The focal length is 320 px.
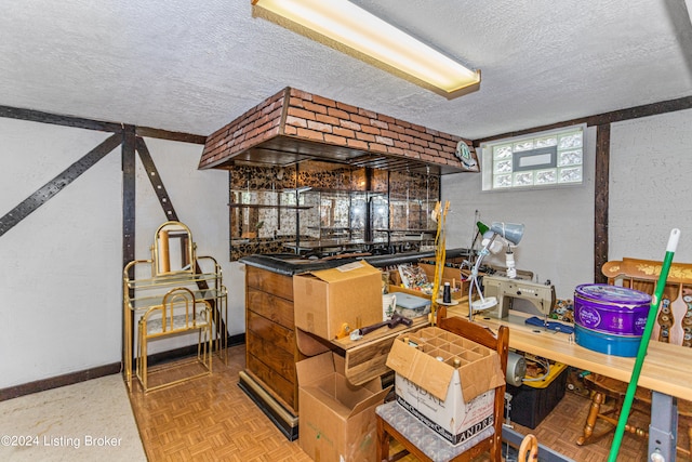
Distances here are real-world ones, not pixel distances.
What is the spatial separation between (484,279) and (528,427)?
121 centimetres

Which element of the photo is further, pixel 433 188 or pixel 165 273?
pixel 433 188

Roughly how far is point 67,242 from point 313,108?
2630 mm

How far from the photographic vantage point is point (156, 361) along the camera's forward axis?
11.4 ft

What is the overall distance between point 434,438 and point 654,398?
0.95m

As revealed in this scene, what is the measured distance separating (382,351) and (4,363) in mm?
3299

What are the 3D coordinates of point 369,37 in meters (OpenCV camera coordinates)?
(0.11, -0.95, 1.59)

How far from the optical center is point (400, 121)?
3.21 metres

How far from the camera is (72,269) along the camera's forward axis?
3047 millimetres

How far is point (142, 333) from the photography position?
9.39ft

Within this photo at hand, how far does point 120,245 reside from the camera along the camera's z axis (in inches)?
129

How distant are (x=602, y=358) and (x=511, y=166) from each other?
2.64 meters

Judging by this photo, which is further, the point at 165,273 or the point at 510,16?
the point at 165,273

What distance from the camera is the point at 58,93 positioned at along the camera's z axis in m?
2.46

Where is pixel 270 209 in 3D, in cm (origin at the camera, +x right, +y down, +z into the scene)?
(-94, -27, 405)

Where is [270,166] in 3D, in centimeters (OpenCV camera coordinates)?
(-92, -80, 398)

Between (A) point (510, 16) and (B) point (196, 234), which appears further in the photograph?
(B) point (196, 234)

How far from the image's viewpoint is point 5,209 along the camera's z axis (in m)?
2.76

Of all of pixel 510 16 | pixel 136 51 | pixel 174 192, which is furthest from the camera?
pixel 174 192

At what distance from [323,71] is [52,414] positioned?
11.1 feet

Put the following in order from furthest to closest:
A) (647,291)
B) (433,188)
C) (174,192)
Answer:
(433,188), (174,192), (647,291)

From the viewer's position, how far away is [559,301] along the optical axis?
3.27 m

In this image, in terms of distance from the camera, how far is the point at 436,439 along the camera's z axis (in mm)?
1540
